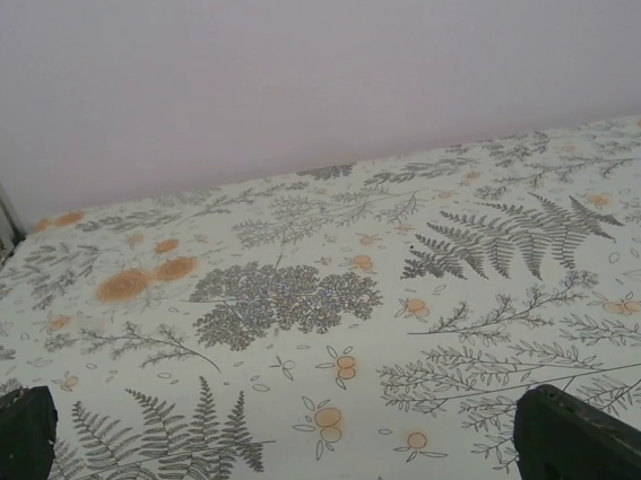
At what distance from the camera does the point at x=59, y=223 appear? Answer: Seen from the camera, the point at x=59, y=223 lies at a depth of 18.1 inches.
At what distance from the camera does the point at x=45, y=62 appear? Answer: Seen from the camera, the point at x=45, y=62 lies at a depth of 16.3 inches.
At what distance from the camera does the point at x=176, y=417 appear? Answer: Seen from the camera, the point at x=176, y=417 lies at a depth of 9.7 inches.
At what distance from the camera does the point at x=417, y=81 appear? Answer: Seen from the camera, the point at x=417, y=81 lies at a depth of 18.4 inches.
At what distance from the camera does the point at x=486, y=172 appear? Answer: Seen from the camera, the point at x=486, y=172 lies at a depth of 17.2 inches.
